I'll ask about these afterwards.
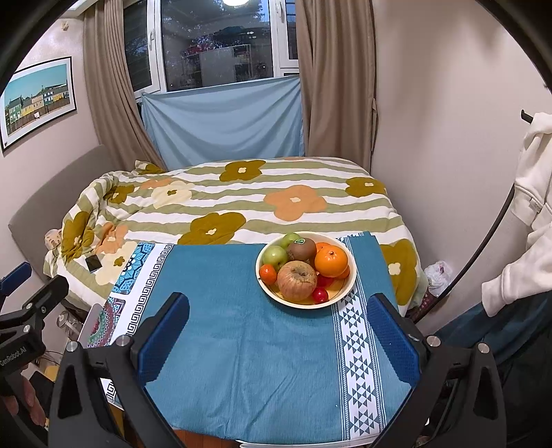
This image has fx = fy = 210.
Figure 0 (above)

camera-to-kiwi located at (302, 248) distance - 39 cm
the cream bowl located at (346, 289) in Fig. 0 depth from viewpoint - 36 cm
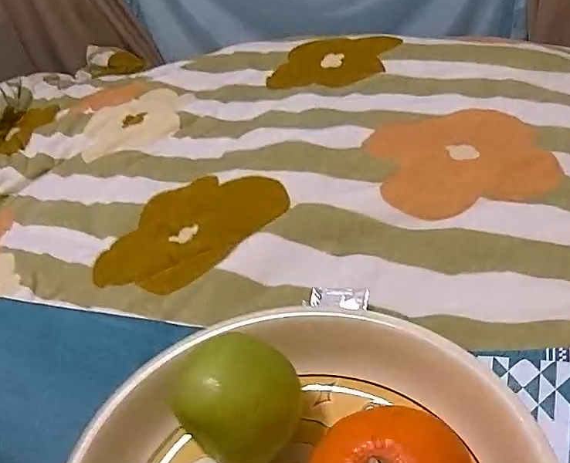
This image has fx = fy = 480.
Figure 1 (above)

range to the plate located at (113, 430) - 19 cm
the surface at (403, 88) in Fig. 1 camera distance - 83 cm
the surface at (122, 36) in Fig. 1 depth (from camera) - 153 cm
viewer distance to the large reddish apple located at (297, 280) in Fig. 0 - 34 cm
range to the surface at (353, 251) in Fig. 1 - 56 cm
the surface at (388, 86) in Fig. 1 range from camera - 85 cm
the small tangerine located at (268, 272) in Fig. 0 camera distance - 38 cm
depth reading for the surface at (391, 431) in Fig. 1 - 14 cm
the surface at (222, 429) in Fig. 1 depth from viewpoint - 16 cm
